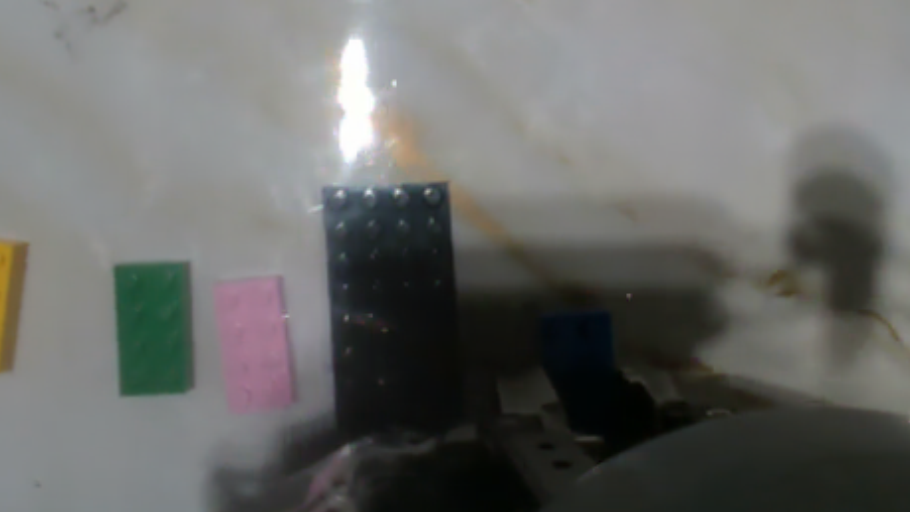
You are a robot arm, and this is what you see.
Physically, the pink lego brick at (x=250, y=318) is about 32 mm in length.
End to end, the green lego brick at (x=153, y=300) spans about 32 mm.
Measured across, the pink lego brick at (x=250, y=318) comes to 16 mm.
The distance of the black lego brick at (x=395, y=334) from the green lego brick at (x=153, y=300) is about 60 mm.
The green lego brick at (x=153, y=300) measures 17 mm across.
